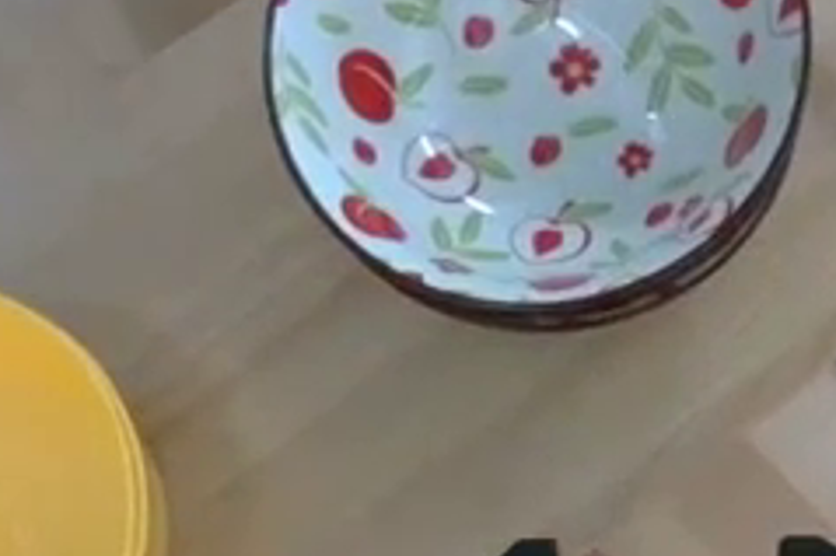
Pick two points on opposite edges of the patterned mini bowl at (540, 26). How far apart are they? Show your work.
Real size ≈ 11.7 cm
Edges: (267, 59), (806, 59)
Size in pixels = 806 − 267 = 539 px
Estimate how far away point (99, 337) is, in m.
0.323
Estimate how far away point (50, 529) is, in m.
0.296
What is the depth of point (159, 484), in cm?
29.4
